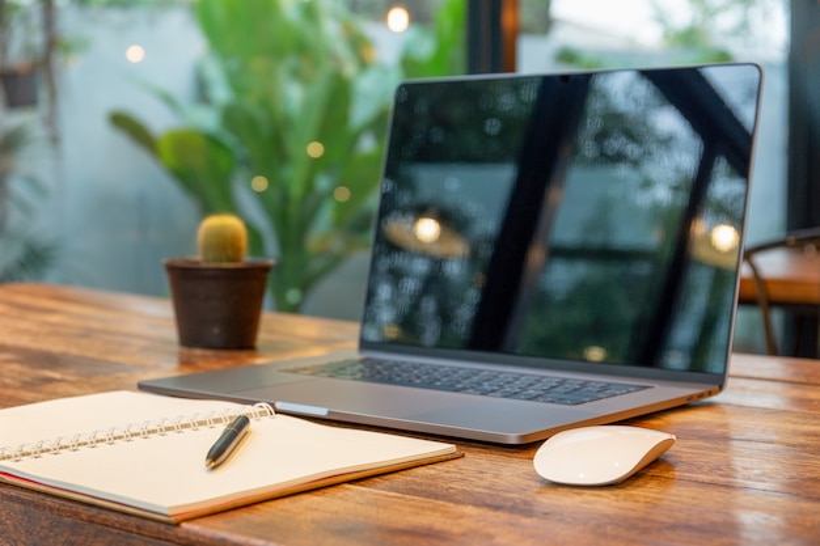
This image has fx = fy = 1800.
- The pen at column 227, row 441 is how far from the camera?
- 1.18 m
- Find the distance between the terracotta pot at column 218, row 301 and the laptop keyboard at column 472, row 381.
- 0.38 m
- Calculate the distance from the white mouse at column 599, row 455 to the laptop at column 537, row 258.
- 0.41 m
- What's the distance from my viewpoint to the laptop keyboard at column 472, row 381?
- 1.42 m
